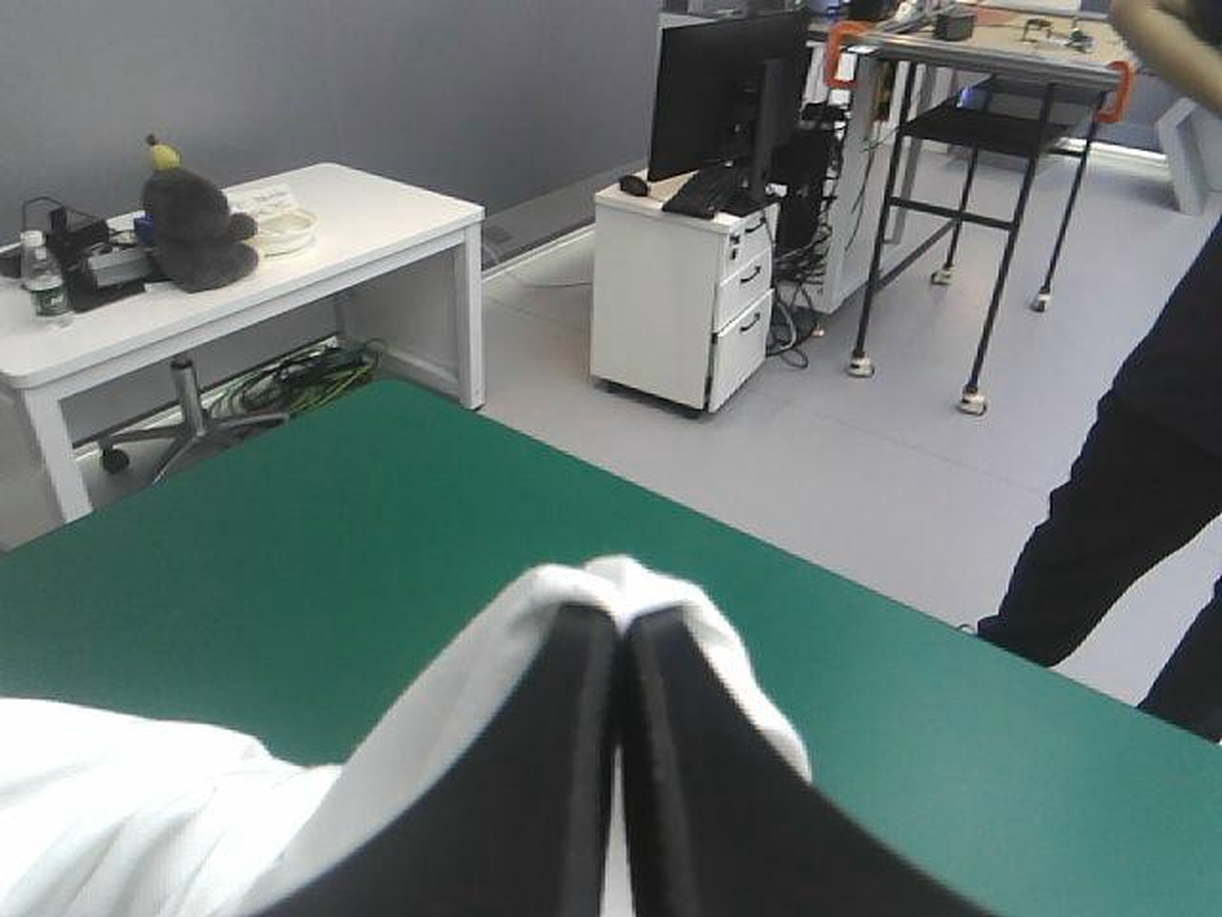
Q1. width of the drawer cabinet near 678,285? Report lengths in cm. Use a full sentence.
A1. The physical width of the drawer cabinet near 678,285 comes out to 54.0 cm.

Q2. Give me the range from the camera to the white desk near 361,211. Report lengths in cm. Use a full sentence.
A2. From the lens, the white desk near 361,211 is about 233.3 cm away.

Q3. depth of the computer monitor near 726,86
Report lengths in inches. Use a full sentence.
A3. Relative to the camera, the computer monitor near 726,86 sits at a depth of 99.2 in.

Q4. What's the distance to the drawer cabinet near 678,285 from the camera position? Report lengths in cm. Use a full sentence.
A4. The distance between the lens and the drawer cabinet near 678,285 is 250.3 cm.

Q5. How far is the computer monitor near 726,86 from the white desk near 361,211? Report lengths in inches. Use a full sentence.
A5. Measured point to point, the computer monitor near 726,86 and the white desk near 361,211 are 39.8 in apart.

